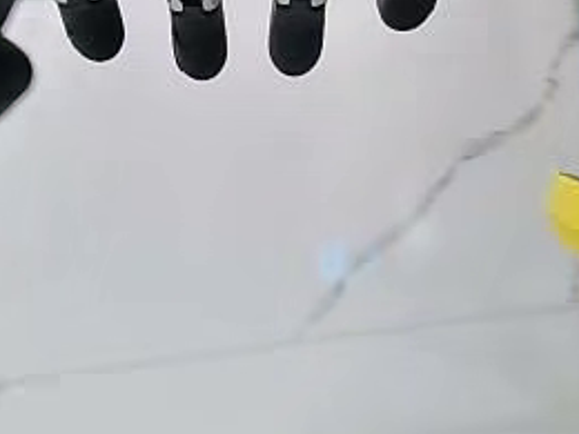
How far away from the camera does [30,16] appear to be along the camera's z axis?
761mm

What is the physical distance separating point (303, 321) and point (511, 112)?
28.7 cm

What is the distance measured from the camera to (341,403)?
726 millimetres

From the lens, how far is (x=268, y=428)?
744mm

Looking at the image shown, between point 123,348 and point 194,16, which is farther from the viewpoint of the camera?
point 123,348

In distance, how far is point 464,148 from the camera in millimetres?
674

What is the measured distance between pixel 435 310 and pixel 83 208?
1.272 ft

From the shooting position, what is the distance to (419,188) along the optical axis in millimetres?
688

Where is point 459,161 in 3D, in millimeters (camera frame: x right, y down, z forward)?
(163, -53, 676)

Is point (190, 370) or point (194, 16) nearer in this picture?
point (194, 16)

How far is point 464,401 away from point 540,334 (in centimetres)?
9.6

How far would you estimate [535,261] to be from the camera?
2.204 ft

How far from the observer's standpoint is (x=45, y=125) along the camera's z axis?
0.767m

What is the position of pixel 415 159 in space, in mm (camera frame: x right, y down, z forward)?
(123, -56, 685)

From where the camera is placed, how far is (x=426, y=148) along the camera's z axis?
0.681m

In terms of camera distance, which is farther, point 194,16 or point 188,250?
point 188,250

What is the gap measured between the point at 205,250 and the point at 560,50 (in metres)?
0.394

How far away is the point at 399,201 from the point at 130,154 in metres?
0.291

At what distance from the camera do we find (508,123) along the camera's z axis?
2.172 feet

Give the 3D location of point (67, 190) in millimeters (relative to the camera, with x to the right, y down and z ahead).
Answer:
(-246, -29, 768)

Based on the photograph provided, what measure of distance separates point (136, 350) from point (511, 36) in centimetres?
49.8
